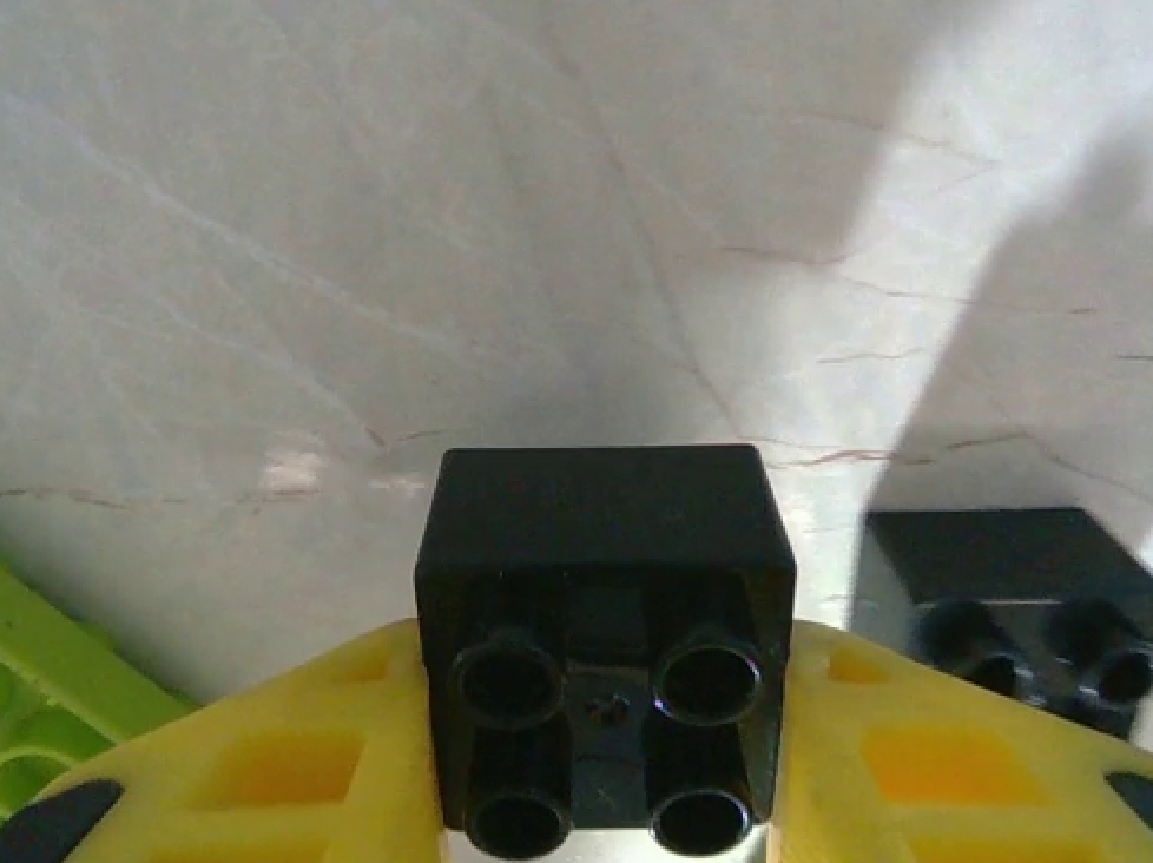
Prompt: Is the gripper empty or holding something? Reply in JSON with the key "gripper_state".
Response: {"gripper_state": "holding something"}

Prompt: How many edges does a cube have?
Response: A cube has twelve edges.

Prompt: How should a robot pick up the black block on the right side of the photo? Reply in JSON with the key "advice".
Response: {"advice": "Free the gripper first, then line the fingers up with two opposite flat sides of the block and close them gently before lifting straight up."}

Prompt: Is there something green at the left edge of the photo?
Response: Yes, there is.

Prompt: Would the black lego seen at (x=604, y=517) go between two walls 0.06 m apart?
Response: Yes

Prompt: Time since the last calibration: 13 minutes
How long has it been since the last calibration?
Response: It has been 13 minutes since the last calibration.

